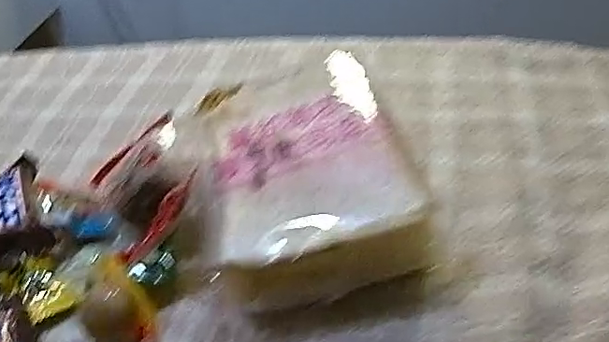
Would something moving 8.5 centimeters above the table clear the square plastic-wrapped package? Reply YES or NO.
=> YES
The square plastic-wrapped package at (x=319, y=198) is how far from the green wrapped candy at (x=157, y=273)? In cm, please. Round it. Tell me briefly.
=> About 8 centimeters apart.
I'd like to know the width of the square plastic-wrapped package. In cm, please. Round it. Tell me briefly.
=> Somewhere near 8 centimeters.
